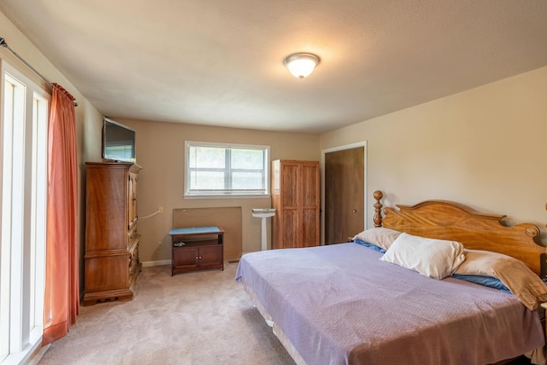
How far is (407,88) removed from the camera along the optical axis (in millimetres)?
2818

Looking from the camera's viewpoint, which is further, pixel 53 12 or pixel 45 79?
pixel 45 79

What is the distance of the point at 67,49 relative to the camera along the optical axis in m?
1.99

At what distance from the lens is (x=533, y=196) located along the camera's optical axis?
2.37 metres

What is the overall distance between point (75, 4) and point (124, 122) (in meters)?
3.03

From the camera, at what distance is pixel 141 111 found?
12.3ft

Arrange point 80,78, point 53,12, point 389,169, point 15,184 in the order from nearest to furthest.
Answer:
1. point 53,12
2. point 15,184
3. point 80,78
4. point 389,169

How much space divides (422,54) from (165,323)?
335cm

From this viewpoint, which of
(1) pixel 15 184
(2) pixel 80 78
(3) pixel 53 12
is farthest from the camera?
(2) pixel 80 78

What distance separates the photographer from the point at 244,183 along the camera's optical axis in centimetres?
501

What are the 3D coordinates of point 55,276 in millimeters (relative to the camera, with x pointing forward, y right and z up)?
(2182, -1842, -791)

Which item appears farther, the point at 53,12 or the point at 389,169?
the point at 389,169

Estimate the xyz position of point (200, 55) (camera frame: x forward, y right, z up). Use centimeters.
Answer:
(208, -58, 102)

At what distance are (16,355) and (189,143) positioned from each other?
335 cm

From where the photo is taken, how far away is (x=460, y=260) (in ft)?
7.78

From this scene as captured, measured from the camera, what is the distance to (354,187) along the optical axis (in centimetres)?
457

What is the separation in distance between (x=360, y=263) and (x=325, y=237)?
104 inches

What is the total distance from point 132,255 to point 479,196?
4190 mm

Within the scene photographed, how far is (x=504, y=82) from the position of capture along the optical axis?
2.55 meters

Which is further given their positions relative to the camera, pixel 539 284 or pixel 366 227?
pixel 366 227

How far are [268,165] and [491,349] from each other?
3978 millimetres

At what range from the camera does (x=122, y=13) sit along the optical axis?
1549 millimetres

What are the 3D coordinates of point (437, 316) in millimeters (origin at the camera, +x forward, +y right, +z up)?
(1664, 1025, -839)
